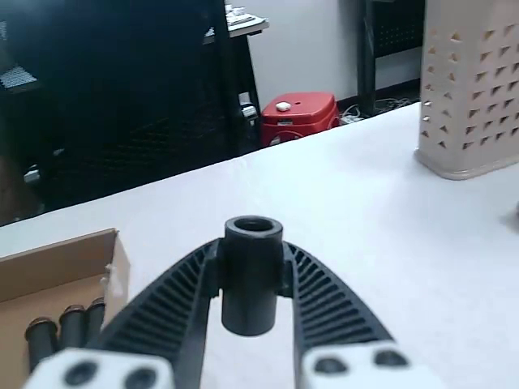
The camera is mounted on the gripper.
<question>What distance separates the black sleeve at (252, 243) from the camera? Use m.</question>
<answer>Approximately 0.117 m.</answer>
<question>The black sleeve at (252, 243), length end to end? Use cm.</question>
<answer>That's around 4.2 cm.</answer>
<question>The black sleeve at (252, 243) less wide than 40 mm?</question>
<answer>yes</answer>
